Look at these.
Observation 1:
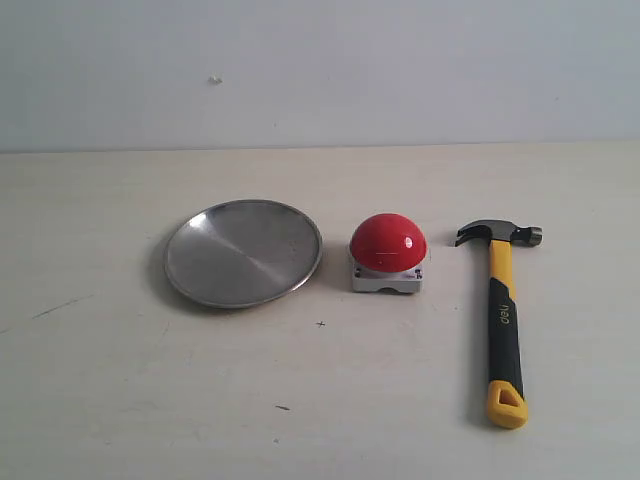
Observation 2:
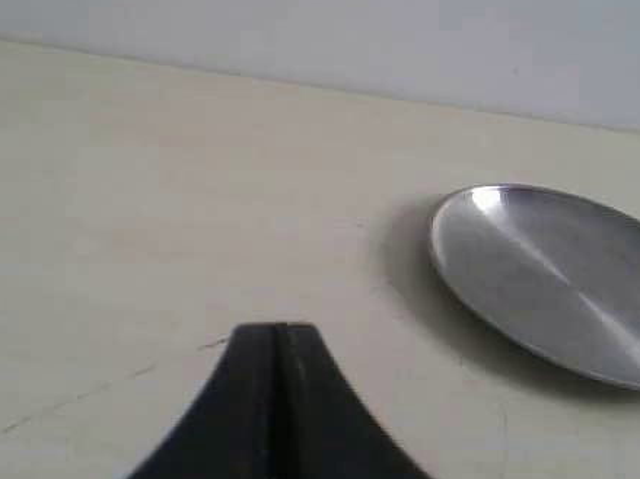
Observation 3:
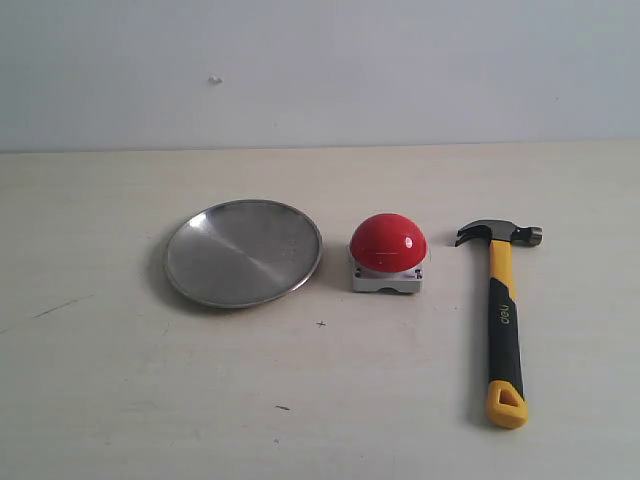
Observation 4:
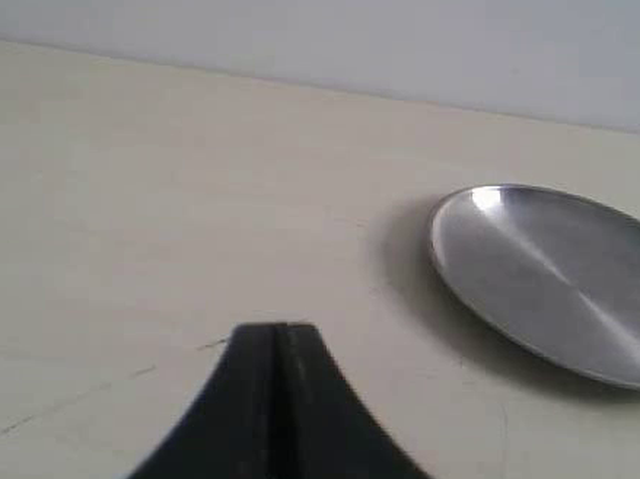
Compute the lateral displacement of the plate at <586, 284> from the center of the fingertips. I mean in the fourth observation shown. 0.209m right, approximately.
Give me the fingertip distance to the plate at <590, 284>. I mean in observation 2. The fingertips are 0.423m from the plate at <590, 284>.
